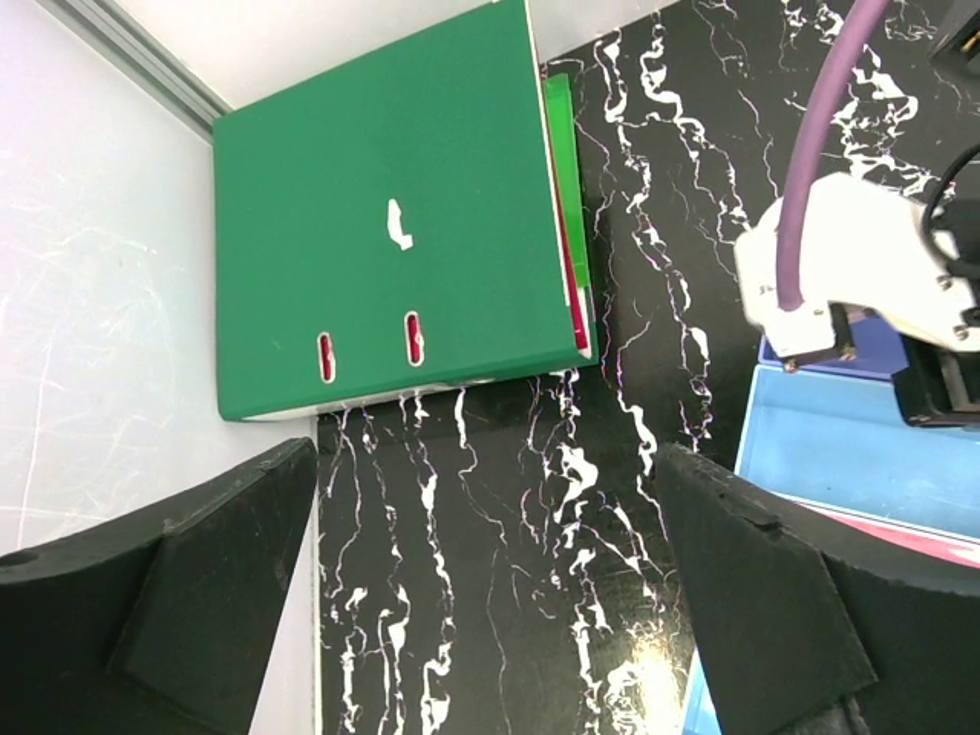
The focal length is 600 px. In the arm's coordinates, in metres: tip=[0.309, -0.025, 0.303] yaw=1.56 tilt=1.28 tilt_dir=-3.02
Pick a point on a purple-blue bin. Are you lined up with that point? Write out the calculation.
Purple-blue bin: at (879, 359)
Going straight down, the gripper lands at: (663, 554)
Gap right in the picture: about 0.134 m
Gap up in the picture: about 0.090 m
Picture right, in the arm's axes = (cos(yaw), sin(yaw)) = (cos(1.56), sin(1.56)) = (0.011, 1.000)
Picture up, in the arm's axes = (-sin(yaw), cos(yaw)) = (-1.000, 0.011)
Move = gap right * picture right + gap up * picture up = 0.134 * (0.011, 1.000) + 0.090 * (-1.000, 0.011) = (-0.089, 0.135) m
New position = tip + move = (0.309, -0.025) + (-0.089, 0.135) = (0.220, 0.110) m
Distance to move = sqrt((-0.089)^2 + 0.135^2) = 0.162 m
Lined up (within 0.02 m)? 0.162 >= 0.02, so no
